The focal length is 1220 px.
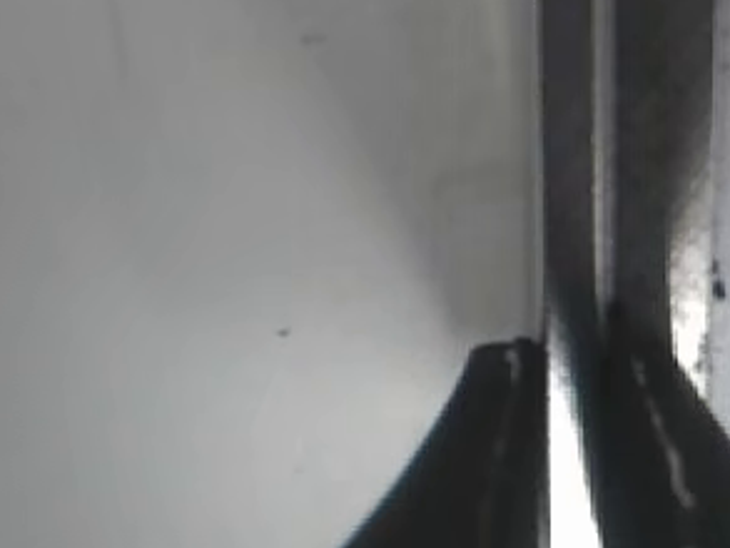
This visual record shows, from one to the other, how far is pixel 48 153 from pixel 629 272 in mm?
60

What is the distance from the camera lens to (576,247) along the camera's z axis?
0.409ft

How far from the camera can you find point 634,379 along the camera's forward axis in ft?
0.37

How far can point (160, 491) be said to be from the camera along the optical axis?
148mm

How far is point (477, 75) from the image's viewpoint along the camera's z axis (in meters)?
0.12

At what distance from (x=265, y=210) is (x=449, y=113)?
0.071 feet

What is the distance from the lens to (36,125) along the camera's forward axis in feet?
0.41

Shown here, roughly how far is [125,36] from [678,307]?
0.06m

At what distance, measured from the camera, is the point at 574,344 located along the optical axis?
5.09 inches

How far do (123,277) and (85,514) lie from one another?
3.2 cm

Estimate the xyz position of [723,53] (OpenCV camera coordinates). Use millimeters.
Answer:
(34, -21, 114)

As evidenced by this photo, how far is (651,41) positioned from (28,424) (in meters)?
0.08

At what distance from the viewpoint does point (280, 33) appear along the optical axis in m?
0.12

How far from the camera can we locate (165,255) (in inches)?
5.21

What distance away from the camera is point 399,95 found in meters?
0.12

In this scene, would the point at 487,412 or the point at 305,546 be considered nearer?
the point at 487,412

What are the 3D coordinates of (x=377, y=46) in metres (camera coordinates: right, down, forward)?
(0.001, -0.022, 0.120)

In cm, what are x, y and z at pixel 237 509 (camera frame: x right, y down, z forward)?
(-1.4, 2.6, 14.7)
